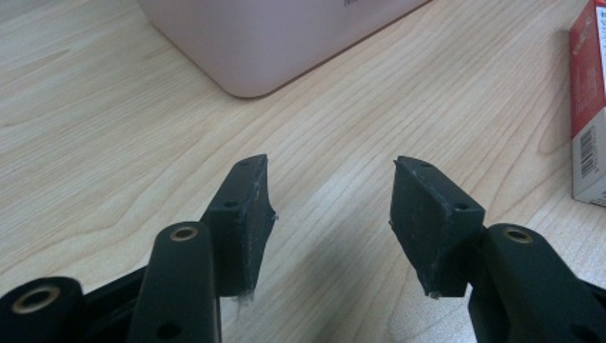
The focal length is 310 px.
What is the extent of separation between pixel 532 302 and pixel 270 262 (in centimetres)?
9.4

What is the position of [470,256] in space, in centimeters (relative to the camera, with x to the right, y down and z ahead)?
(4.1, 2.1, 7.5)

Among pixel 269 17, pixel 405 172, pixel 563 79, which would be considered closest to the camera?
pixel 405 172

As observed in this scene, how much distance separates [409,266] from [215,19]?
141 millimetres

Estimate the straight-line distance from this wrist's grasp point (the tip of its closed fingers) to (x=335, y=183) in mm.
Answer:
36

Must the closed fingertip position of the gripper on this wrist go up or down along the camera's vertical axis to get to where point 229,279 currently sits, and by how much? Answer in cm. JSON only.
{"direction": "down", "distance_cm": 2.0}

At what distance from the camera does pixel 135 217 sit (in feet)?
0.474

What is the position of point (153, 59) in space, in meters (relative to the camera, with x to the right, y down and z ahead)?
(-0.104, -0.079, 0.215)

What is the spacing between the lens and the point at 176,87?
0.196 m

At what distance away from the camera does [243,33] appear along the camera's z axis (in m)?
0.148

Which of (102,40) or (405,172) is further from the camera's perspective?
(102,40)

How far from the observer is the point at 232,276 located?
7.9 centimetres

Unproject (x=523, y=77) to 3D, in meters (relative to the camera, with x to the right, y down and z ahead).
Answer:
(0.131, -0.056, 0.183)

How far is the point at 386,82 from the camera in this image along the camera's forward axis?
0.188m

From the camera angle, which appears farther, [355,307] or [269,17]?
[269,17]

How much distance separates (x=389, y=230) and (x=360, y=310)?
3.5cm

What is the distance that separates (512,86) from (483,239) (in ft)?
0.492

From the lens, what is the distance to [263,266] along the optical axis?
12.7 centimetres

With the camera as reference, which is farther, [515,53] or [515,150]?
[515,53]

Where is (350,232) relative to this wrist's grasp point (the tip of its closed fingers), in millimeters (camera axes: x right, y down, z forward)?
(11, 19, 20)

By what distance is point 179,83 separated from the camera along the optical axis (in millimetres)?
198

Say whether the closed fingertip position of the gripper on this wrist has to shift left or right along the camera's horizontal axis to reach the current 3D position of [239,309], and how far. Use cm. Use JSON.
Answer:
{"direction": "left", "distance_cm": 3.4}

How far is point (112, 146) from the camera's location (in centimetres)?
17.1

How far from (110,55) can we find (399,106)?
8.03 inches

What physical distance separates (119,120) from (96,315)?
0.494 ft

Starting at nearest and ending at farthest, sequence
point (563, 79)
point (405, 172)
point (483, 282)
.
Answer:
point (483, 282)
point (405, 172)
point (563, 79)

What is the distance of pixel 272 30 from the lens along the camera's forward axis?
0.153 meters
